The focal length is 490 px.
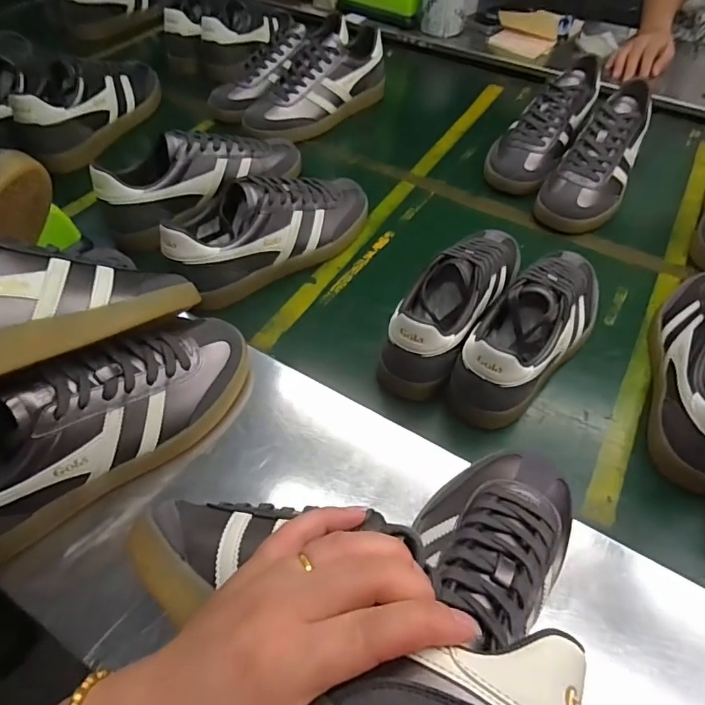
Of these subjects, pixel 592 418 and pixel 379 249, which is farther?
pixel 379 249

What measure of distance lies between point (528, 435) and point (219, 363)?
0.293 meters

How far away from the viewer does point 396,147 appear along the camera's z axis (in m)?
1.094

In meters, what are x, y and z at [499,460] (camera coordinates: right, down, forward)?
(0.110, 0.081, 0.370)

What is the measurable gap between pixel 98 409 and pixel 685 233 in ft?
2.318

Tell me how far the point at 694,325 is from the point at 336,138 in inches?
24.23

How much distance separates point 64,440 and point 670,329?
546 millimetres

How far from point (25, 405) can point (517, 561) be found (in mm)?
328

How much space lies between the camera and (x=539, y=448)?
46.0 cm

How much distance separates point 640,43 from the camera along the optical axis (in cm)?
84.2

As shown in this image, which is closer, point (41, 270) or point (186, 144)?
point (41, 270)

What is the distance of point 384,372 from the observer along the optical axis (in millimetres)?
488

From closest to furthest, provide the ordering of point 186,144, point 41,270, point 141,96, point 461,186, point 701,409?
point 41,270 → point 701,409 → point 186,144 → point 461,186 → point 141,96

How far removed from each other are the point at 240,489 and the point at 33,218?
0.297 metres

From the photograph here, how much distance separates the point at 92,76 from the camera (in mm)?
726

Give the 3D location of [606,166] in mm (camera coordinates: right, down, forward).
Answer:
(322, -236, 627)

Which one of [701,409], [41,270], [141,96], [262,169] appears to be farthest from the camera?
[141,96]

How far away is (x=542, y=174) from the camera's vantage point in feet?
2.211

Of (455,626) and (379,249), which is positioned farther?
(379,249)

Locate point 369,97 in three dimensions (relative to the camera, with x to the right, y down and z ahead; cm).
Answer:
(2.8, -41.4, 80.3)

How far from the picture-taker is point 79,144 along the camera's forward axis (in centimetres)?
71.9

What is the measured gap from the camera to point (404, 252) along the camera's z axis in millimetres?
621

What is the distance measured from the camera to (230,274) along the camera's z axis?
0.529m
